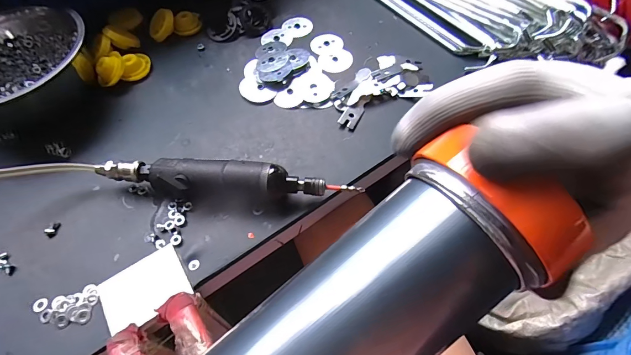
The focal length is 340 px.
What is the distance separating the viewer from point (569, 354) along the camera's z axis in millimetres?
476

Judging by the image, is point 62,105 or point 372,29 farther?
point 372,29

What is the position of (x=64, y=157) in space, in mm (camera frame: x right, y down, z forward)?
(-294, -24, 405)

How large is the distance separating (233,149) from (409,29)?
1.026ft

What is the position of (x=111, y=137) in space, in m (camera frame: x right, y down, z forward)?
(-0.252, -0.049, 0.426)

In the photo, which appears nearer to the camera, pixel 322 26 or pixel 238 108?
pixel 238 108

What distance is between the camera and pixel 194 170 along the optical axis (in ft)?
1.13

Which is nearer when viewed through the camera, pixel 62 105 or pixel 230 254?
pixel 230 254

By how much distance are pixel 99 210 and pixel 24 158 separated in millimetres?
134

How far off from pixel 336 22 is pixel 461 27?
7.10 inches

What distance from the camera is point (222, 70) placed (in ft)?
1.57

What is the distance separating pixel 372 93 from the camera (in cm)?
43.9

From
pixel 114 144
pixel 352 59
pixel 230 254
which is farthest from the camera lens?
pixel 352 59

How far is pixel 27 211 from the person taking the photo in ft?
1.23

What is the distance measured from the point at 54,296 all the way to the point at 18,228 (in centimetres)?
9.5

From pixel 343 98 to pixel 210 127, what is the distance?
0.17 meters

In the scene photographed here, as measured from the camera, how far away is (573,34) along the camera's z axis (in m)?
0.43

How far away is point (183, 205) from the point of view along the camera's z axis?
36.7cm

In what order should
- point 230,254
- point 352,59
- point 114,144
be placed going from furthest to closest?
point 352,59
point 114,144
point 230,254

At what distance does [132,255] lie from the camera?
34.5 cm

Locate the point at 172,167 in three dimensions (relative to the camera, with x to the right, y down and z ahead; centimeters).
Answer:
(-14.4, -1.0, 34.6)

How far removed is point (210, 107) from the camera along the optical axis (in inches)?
17.57

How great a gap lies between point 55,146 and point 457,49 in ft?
1.73
